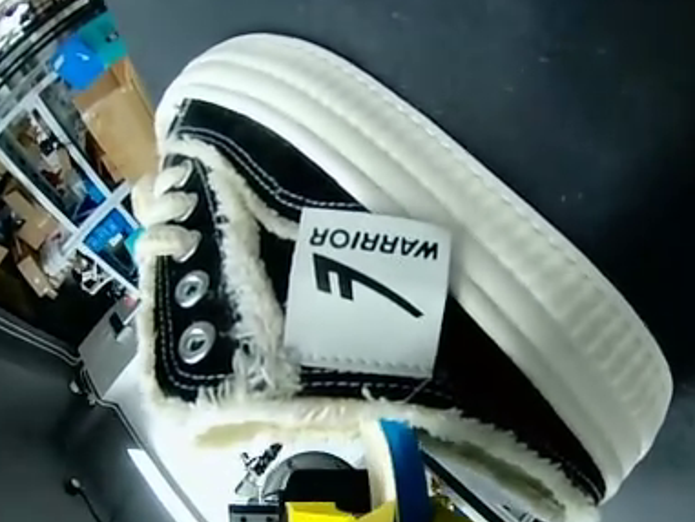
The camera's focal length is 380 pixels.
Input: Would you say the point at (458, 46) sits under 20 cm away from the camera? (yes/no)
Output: yes
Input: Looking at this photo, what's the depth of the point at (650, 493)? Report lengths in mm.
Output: ~114 mm
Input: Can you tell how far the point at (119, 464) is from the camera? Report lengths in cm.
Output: ~238.4 cm
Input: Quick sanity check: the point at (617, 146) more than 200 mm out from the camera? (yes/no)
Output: no
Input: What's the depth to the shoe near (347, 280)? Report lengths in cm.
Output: ~8.9 cm
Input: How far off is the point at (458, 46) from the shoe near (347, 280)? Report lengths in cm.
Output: ~6.3 cm
